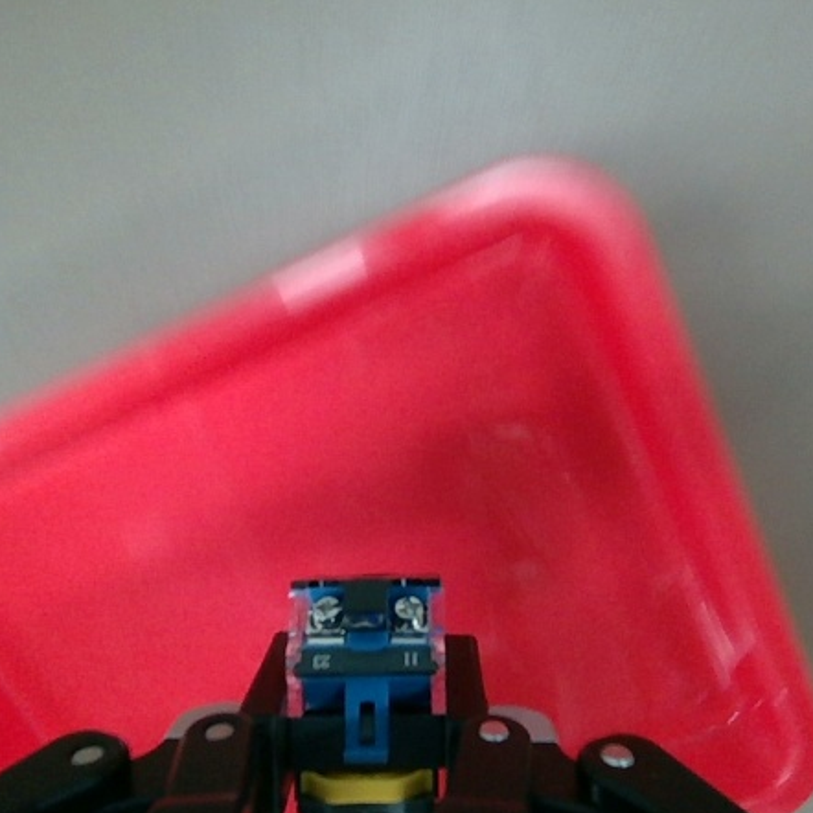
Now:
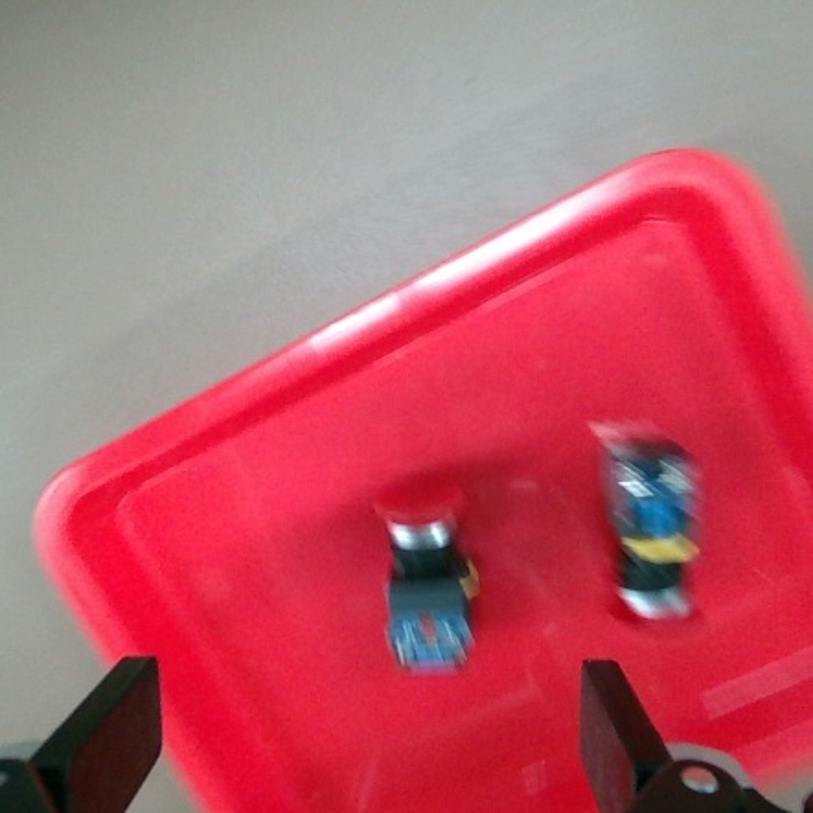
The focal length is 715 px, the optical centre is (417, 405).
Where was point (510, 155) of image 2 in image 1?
[351, 146]
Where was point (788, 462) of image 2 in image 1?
[661, 519]
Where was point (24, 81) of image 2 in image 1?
out of view
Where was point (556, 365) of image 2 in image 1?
[401, 396]
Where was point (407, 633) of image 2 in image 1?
hidden
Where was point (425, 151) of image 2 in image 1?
[250, 136]
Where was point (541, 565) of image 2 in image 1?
hidden
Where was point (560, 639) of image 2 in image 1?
hidden
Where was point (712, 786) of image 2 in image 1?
on the gripper
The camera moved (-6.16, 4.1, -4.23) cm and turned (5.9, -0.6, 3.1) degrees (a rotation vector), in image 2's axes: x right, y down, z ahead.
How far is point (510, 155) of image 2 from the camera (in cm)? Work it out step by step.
Same point in image 1: (351, 146)
Lens distortion: small
With the camera's turn undone = (351, 146) rotated by (-5.9, 0.6, -3.1) degrees = (349, 230)
Disparity in x = 349 − 510 = -161 px
Pixels from centre = 349 − 417 = -68 px
Depth = (focal length × move right − pixels from centre × move ahead) / disparity = (715 × (-6.16) − (-68) × (-4.23)) / (-161) = (-4404.4 − 287.64) / (-161) = -4692.04 / (-161) = 29.1 cm
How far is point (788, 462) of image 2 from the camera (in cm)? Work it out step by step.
Same point in image 1: (661, 519)
Lens distortion: small
With the camera's turn undone = (661, 519) rotated by (-5.9, 0.6, -3.1) degrees = (683, 583)
Disparity in y = 583 − 462 = 121 px
Pixels from centre = 583 − 405 = 178 px
Depth = (focal length × move down − pixels from centre × move ahead) / disparity = (715 × 4.1 − 178 × (-4.23)) / 121 = (2931.5 − (-752.94)) / 121 = 3684.44 / 121 = 30.4 cm
